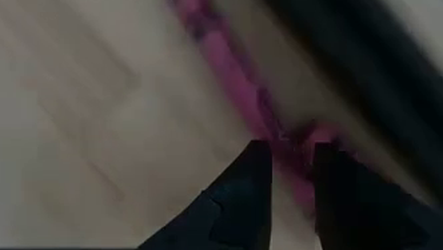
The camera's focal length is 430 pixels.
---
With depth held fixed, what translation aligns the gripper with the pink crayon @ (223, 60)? 1.9 cm to the left and 1.9 cm up, roughly.
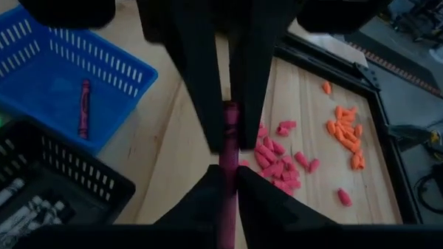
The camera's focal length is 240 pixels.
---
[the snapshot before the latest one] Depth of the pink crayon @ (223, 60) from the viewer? Somewhere near 12.0 cm.
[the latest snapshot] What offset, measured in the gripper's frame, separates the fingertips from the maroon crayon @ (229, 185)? You'd move 0.2 cm to the left, 0.1 cm down and 0.8 cm back.
